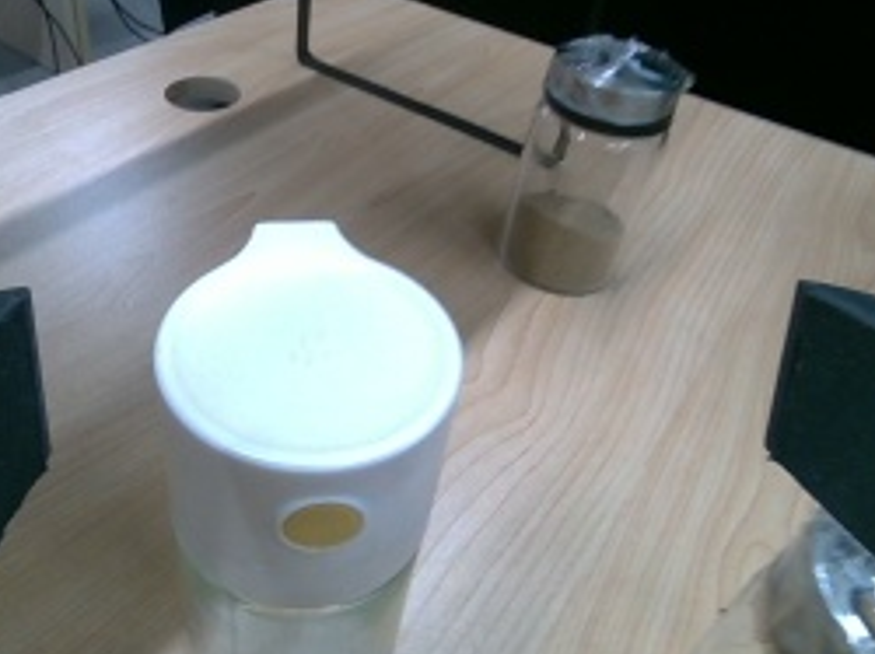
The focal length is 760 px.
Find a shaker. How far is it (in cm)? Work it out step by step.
Position in the image: (313, 424)
Endpoints: (166, 452), (442, 452)
Span in pixels = 442 - 166 = 276 px
Physical span: about 5.7 cm
Depth = focal length * physical span / span in pixels = 760 * 5.7 / 276 = 15.7 cm
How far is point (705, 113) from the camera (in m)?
0.566
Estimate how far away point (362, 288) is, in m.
0.176
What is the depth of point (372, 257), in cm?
40.9
